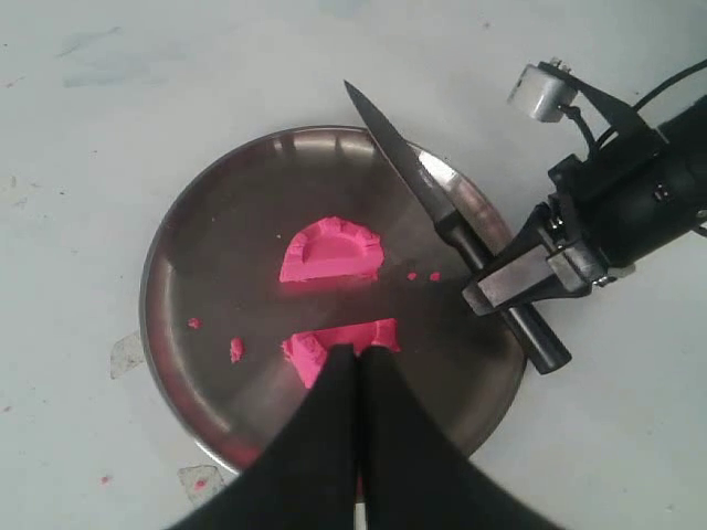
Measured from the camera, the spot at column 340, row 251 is 35.7cm away.
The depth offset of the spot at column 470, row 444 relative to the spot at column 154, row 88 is -9.6cm.
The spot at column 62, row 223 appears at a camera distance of 37.6cm.
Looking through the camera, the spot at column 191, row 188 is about 38.2cm away.
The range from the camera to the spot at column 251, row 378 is 34.6cm.
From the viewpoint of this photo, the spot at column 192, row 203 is 38.1cm away.
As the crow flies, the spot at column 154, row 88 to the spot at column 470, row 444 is 34.9cm.
